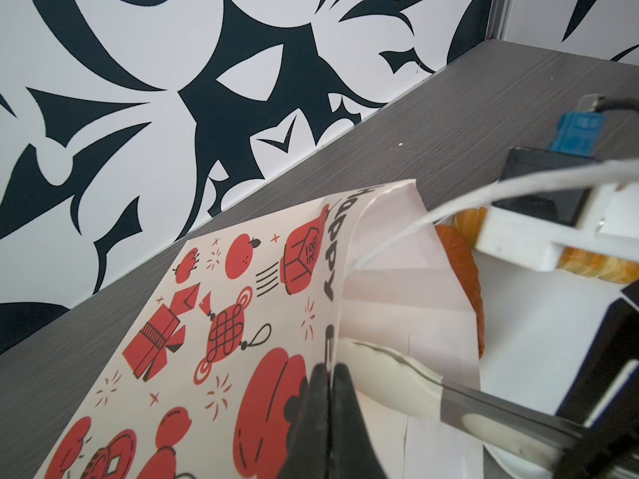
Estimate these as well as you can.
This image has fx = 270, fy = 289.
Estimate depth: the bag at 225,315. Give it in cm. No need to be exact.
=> approx. 18 centimeters
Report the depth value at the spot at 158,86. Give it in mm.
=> approx. 358 millimeters
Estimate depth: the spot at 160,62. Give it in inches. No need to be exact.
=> approx. 14 inches
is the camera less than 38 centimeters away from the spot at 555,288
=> yes
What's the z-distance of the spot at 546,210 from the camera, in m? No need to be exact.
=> approx. 0.10 meters
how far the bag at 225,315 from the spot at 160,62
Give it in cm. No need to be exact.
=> approx. 34 centimeters
